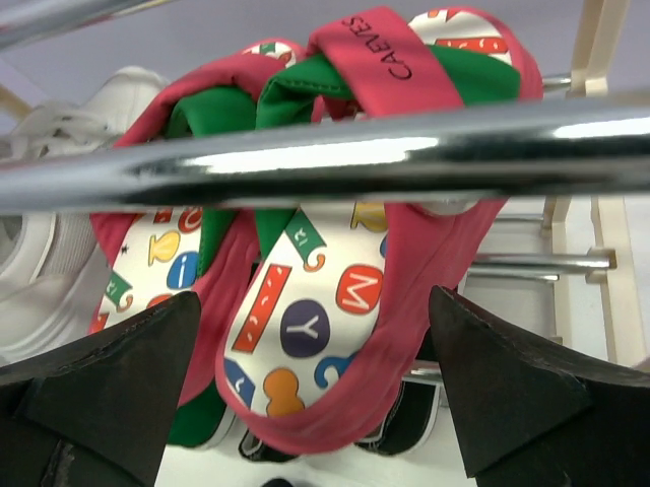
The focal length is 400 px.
> Which has the lower depth value, the spot at pixel (159, 270) or the chrome rod located at (326, 152)?
The chrome rod located at (326, 152).
> How far is the spot at pixel (328, 470) located from the chrome rod located at (326, 152)?
0.378 m.
> Which is further into the scene, the spot at pixel (142, 275) or the spot at pixel (328, 470)?
The spot at pixel (328, 470).
> How far away from the viewer does the spot at pixel (365, 413) sit?
0.164 m.
> Work out how far the spot at pixel (159, 270) is from the spot at pixel (142, 275).
0.012 m.
> Work out how far the spot at pixel (122, 297) is from the camera's viewpoint.
0.220 m.
> What distance separates the spot at pixel (98, 266) from the camera?
0.259 m.
